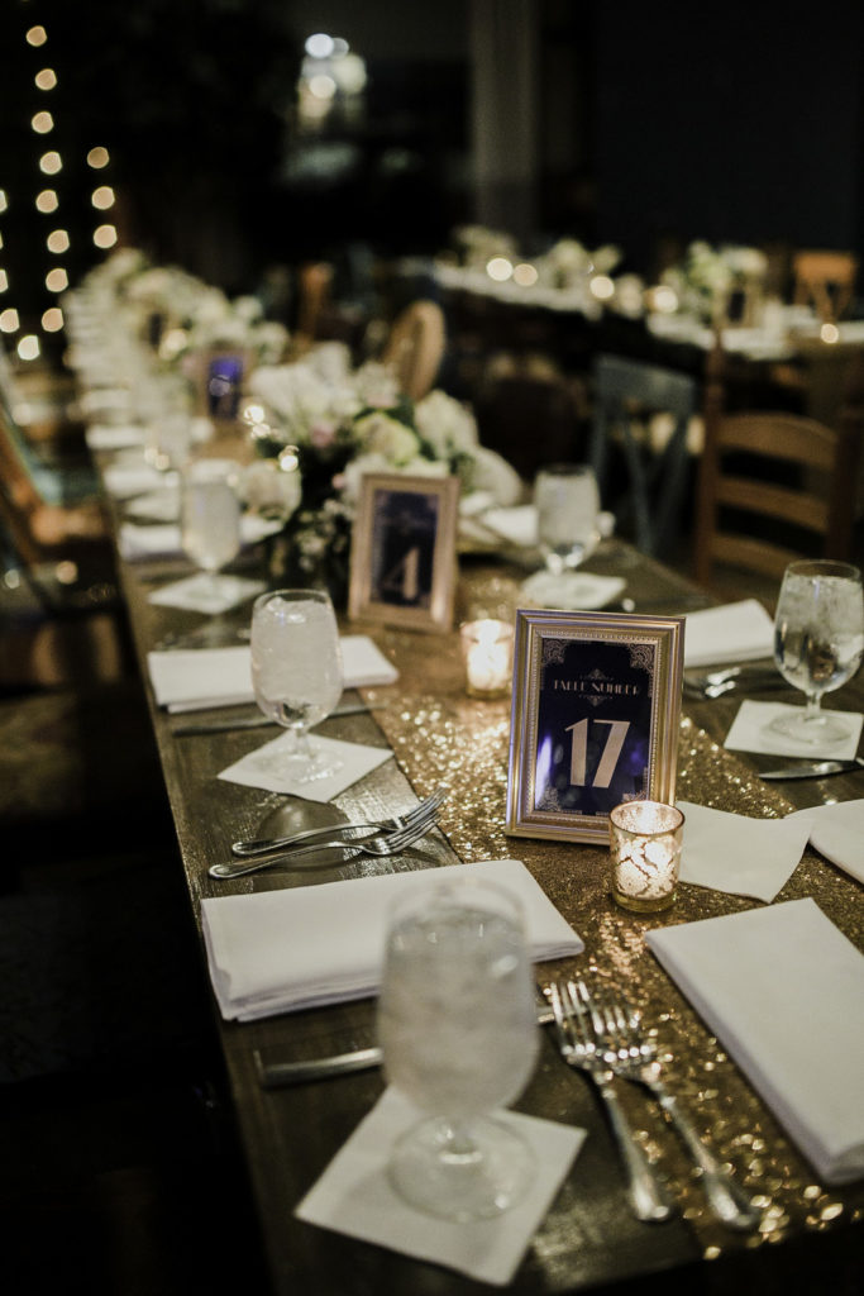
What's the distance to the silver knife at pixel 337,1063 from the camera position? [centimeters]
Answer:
97.4
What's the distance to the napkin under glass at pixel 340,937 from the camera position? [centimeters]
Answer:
107.0
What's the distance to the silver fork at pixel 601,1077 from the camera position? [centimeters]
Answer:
96.2
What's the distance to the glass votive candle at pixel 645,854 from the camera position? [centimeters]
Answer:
110.9
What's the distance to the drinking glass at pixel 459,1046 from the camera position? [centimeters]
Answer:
84.0
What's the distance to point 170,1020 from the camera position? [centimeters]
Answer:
145.5
